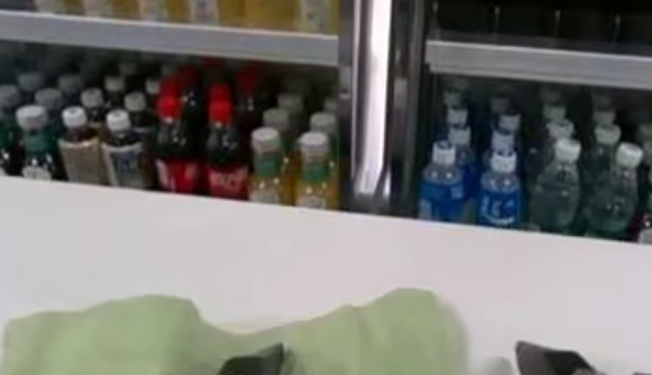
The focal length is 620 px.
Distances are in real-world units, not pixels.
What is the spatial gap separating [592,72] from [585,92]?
0.797 ft

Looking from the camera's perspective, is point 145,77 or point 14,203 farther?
point 145,77

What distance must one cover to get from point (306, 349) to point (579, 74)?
63.4 centimetres

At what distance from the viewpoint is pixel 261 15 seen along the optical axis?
0.831 metres

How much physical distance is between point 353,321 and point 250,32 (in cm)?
62.5

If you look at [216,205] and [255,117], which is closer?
[216,205]

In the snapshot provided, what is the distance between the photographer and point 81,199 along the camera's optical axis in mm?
328

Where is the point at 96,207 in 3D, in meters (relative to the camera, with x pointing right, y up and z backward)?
(-0.113, -0.010, -0.320)

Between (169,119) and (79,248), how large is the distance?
0.649 meters

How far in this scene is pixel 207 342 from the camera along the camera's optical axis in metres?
0.242

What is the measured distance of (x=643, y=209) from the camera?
0.824m

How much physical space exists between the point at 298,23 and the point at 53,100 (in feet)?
1.462

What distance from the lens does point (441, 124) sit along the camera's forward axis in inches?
38.79

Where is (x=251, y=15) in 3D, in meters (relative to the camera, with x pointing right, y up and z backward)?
(-0.093, 0.220, -0.835)

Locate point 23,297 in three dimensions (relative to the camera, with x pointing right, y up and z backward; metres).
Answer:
(-0.123, -0.045, -0.266)

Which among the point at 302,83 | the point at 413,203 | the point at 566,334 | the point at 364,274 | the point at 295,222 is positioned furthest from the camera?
the point at 302,83

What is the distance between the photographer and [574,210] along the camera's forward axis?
32.92 inches

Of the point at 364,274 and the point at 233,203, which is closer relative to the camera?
the point at 364,274

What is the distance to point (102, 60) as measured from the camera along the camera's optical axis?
3.771 ft

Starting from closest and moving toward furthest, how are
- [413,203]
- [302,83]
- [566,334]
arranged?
[566,334]
[413,203]
[302,83]

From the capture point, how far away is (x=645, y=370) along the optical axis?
8.59 inches

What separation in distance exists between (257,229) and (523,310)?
12.9 centimetres

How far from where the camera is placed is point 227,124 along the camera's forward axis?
0.904 metres
